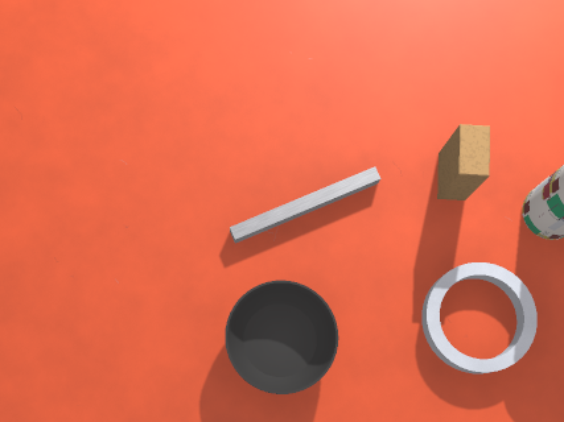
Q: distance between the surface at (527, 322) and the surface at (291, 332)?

21.2 centimetres

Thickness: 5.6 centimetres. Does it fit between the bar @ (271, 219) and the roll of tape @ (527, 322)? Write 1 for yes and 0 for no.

1

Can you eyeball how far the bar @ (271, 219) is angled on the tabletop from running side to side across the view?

24°

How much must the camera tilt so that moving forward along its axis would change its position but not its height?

77°

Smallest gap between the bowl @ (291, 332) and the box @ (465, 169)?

15.1 centimetres

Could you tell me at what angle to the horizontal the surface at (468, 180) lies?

89°

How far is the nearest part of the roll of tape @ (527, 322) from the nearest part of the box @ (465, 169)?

6.3 centimetres

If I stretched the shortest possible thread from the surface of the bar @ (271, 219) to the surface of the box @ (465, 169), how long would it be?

5.6 centimetres

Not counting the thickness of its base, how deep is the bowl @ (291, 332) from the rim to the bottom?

3.7 centimetres

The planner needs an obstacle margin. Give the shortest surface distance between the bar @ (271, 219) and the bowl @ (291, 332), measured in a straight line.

5.2 centimetres

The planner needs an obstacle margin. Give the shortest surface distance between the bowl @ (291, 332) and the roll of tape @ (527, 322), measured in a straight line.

8.4 centimetres

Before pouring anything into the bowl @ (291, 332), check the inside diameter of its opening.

9.5 centimetres

